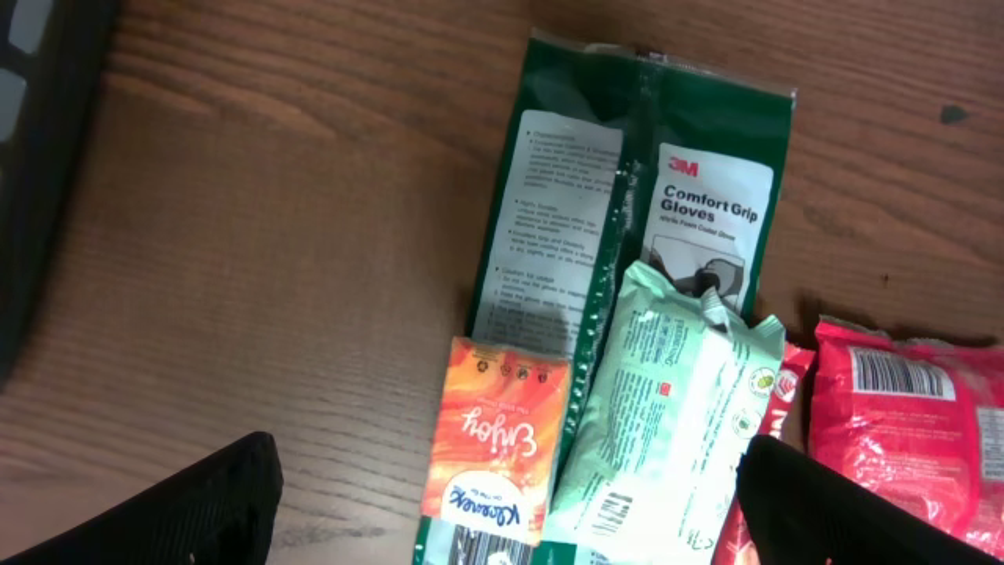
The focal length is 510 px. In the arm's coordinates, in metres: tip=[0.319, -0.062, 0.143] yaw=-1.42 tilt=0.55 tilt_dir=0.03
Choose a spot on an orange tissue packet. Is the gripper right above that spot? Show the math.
Orange tissue packet: at (507, 386)
Going straight down, the gripper lands at: (483, 391)
Gap right in the image ≈ 0.009 m
Gap up in the image ≈ 0.002 m
Image right, in the arm's axes = (cos(yaw), sin(yaw)) = (cos(-1.42), sin(-1.42)) = (0.150, -0.989)
Image up, in the arm's axes = (-sin(yaw), cos(yaw)) = (0.989, 0.150)
Move = gap right · image right + gap up · image up = 0.009 · (0.150, -0.989) + 0.002 · (0.989, 0.150) = (0.003, -0.009) m
New position = tip + move = (0.319, -0.062) + (0.003, -0.009) = (0.322, -0.071) m
Distance to move = √(0.003² + (-0.009)²) = 0.009 m
Lined up (within 0.02 m)? 0.009 < 0.02, so yes
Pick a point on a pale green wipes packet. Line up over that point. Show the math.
Pale green wipes packet: at (687, 368)
Going straight down, the gripper lands at: (483, 391)
Gap right in the image ≈ 0.086 m
Gap up in the image ≈ 0.009 m
Image right, in the arm's axes = (cos(yaw), sin(yaw)) = (cos(-1.42), sin(-1.42)) = (0.150, -0.989)
Image up, in the arm's axes = (-sin(yaw), cos(yaw)) = (0.989, 0.150)
Move = gap right · image right + gap up · image up = 0.086 · (0.150, -0.989) + 0.009 · (0.989, 0.150) = (0.022, -0.084) m
New position = tip + move = (0.319, -0.062) + (0.022, -0.084) = (0.341, -0.146) m
Distance to move = √(0.022² + (-0.084)²) = 0.087 m
Lined up before the move (within 0.02 m)? 0.087 ≥ 0.02, so no
